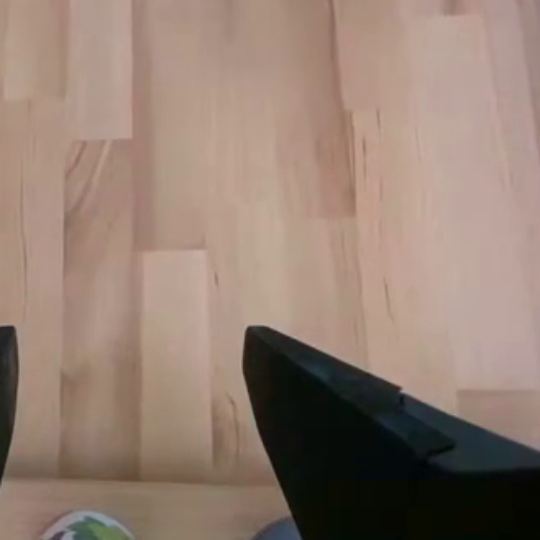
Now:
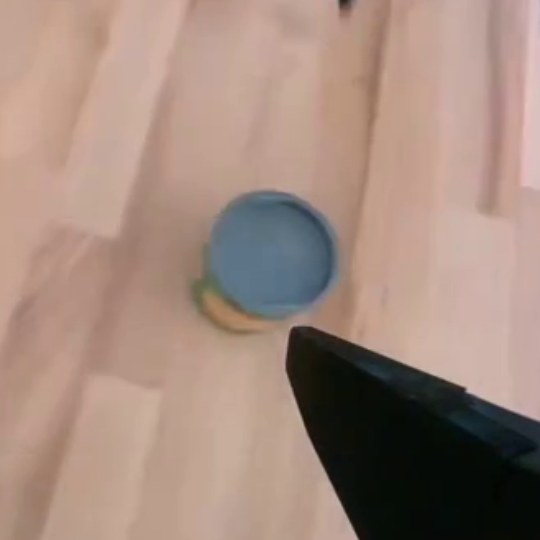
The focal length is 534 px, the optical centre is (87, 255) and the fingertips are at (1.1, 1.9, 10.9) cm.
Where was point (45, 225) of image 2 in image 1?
[67, 146]
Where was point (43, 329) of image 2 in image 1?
[91, 231]
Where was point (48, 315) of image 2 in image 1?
[92, 219]
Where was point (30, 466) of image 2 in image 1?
[114, 341]
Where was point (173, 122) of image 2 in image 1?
[151, 22]
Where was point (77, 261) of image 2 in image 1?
[104, 167]
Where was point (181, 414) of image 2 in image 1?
[228, 262]
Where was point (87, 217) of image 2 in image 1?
[101, 127]
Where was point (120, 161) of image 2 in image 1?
[115, 71]
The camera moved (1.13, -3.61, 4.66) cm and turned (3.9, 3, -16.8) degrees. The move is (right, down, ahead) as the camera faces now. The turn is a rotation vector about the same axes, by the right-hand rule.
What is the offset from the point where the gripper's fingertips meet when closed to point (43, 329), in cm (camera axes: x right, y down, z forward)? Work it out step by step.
In image 1: (91, 231)
Lens distortion: small
Corrected for the turn = (91, 231) rotated by (-3.9, -3, 16.8) degrees = (65, 265)
Shift in y = 265 − 329 = -64 px
Pixels from centre = 265 − 255 = 10 px
Depth = (focal length × move down − pixels from centre × move ahead) ÷ shift = (534 × (-3.61) − 10 × 4.66) ÷ (-64) = (-1927.74 − 46.6) ÷ (-64) = -1974.34 ÷ (-64) = 30.8 cm
Right of the camera = (x − centre x) × depth ÷ focal length = (43 − 87) × 30.8 ÷ 534 = -2.5 cm
Down from the camera = (y − centre y) × depth ÷ focal length = (329 − 255) × 30.8 ÷ 534 = 4.3 cm
From the fingertips = (right, down, depth) − fingertips = (-2.5, 4.3, 30.8) − (1.1, 1.9, 10.9) = (-3.6, 2.4, 19.9) cm
Is that point where the fingertips would close? no
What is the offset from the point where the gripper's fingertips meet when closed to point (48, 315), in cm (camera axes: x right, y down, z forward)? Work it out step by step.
In image 1: (92, 219)
Lens distortion: small
Corrected for the turn = (92, 219) rotated by (-3.9, -3, 16.8) degrees = (69, 254)
Shift in y = 254 − 315 = -61 px
Pixels from centre = 254 − 255 = -1 px
Depth = (focal length × move down − pixels from centre × move ahead) ÷ shift = (534 × (-3.61) − (-1) × 4.66) ÷ (-61) = (-1927.74 − (-4.66)) ÷ (-61) = -1923.08 ÷ (-61) = 31.5 cm
Right of the camera = (x − centre x) × depth ÷ focal length = (48 − 87) × 31.5 ÷ 534 = -2.3 cm
Down from the camera = (y − centre y) × depth ÷ focal length = (315 − 255) × 31.5 ÷ 534 = 3.5 cm
From the fingertips = (right, down, depth) − fingertips = (-2.3, 3.5, 31.5) − (1.1, 1.9, 10.9) = (-3.4, 1.6, 20.6) cm
Is that point where the fingertips would close? no
